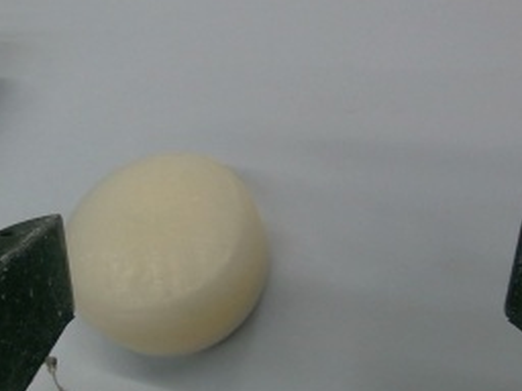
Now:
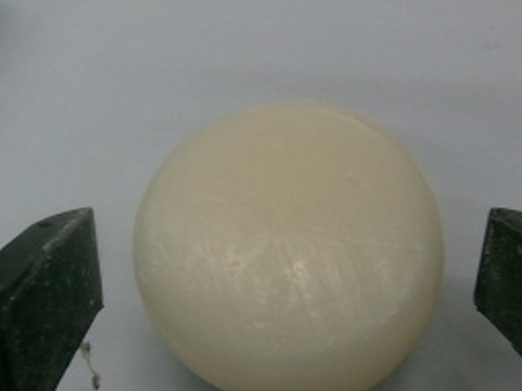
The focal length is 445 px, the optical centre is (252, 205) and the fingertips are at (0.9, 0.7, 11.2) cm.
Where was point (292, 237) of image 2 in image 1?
[153, 237]
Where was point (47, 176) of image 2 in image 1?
[28, 206]
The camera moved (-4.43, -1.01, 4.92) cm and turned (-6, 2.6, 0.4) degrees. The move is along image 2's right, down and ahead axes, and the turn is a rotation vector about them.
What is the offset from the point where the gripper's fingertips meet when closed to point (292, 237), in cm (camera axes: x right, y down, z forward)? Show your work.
In image 1: (153, 237)
Lens distortion: small
Without the rotation = (153, 237) rotated by (6, -2.6, -0.4) degrees = (132, 191)
Disparity in x = 132 − 292 = -160 px
Pixels from centre = 132 − 252 = -120 px
Depth = (focal length × move right − pixels from centre × move ahead) / disparity = (445 × (-4.43) − (-120) × 4.92) / (-160) = (-1971.35 − (-590.4)) / (-160) = -1380.95 / (-160) = 8.6 cm
Right of the camera = (x − centre x) × depth / focal length = (292 − 252) × 8.6 / 445 = 0.8 cm
Down from the camera = (y − centre y) × depth / focal length = (237 − 205) × 8.6 / 445 = 0.6 cm
Offset = (right, down, depth) − fingertips = (0.8, 0.6, 8.6) − (0.9, 0.7, 11.2) = (-0.1, -0.1, -2.6) cm
Is that point where the fingertips would close? yes
